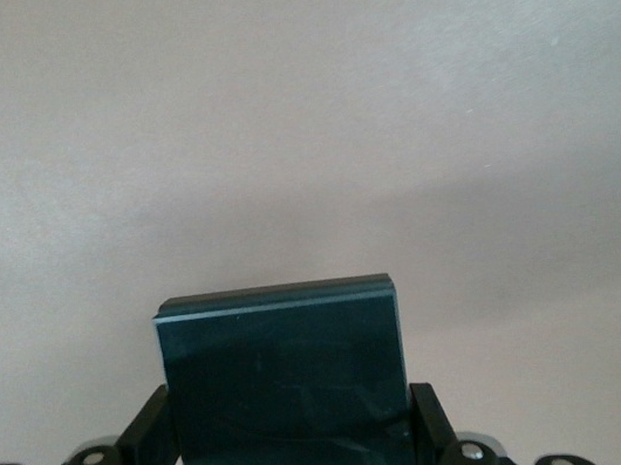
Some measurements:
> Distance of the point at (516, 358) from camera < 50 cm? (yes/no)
yes
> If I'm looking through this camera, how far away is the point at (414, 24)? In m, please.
0.25 m
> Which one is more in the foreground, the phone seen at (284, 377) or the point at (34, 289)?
the phone seen at (284, 377)
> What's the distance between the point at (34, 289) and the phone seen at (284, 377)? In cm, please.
23 cm
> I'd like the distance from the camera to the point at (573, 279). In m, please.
0.27 m
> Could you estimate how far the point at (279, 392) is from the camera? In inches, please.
5 in
